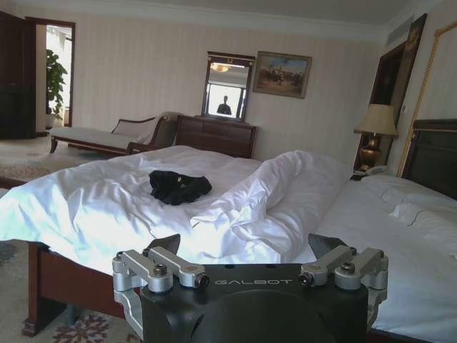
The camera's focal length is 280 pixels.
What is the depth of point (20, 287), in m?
1.431
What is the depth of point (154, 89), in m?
4.489
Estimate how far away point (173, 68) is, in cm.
437.9
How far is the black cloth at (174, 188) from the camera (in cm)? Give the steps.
Real size ≈ 24.4 cm
Edge pixels: (150, 184), (206, 194)
Size in the image = sqrt((206 - 150)^2 + (194 - 184)^2) = 57 px
Distance from the camera = focal length * real size / size in the image = 280 * 24.4 / 57 = 119.9 cm
